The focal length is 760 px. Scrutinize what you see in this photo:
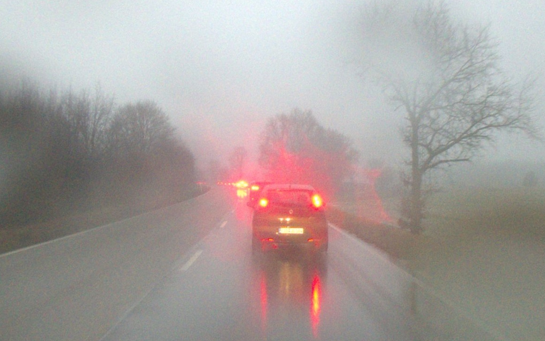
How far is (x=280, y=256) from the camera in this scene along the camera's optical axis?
610 inches

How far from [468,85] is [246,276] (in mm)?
17113

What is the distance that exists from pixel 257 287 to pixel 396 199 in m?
18.1

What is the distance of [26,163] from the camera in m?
36.4

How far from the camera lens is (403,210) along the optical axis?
3275cm

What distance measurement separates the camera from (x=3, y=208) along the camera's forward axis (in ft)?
99.4

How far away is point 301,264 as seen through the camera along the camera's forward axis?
15403 mm

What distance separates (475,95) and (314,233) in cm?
1699

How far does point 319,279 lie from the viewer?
606 inches

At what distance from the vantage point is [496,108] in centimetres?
3135

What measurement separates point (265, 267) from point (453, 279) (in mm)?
4857

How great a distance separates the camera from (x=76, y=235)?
21236 mm

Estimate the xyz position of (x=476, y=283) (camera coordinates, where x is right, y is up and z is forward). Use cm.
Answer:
(304, -160, 1116)

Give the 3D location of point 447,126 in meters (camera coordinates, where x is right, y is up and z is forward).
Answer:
(6.89, 1.63, 29.60)

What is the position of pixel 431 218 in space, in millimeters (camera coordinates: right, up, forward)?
(6788, -1934, 32147)

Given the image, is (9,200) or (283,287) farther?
(9,200)

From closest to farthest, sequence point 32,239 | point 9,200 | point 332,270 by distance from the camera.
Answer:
point 332,270
point 32,239
point 9,200

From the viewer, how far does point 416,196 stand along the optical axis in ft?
105

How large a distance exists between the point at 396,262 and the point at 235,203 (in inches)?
1087

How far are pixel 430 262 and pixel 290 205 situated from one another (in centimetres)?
323

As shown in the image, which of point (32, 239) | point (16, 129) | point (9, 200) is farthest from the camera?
point (16, 129)

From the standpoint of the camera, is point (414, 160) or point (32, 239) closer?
point (32, 239)

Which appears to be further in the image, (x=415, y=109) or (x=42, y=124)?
(x=42, y=124)
